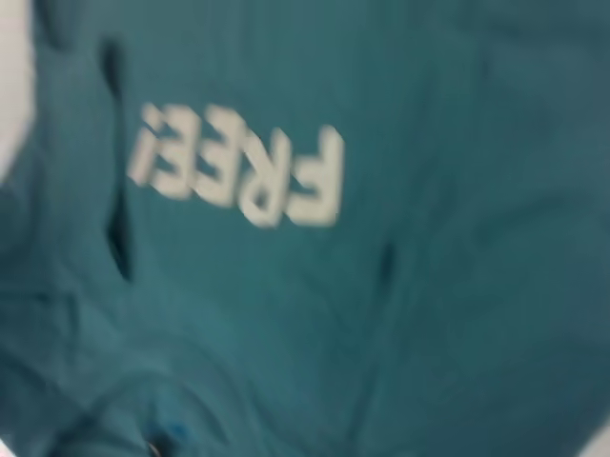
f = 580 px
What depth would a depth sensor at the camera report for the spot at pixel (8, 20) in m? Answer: 0.502 meters
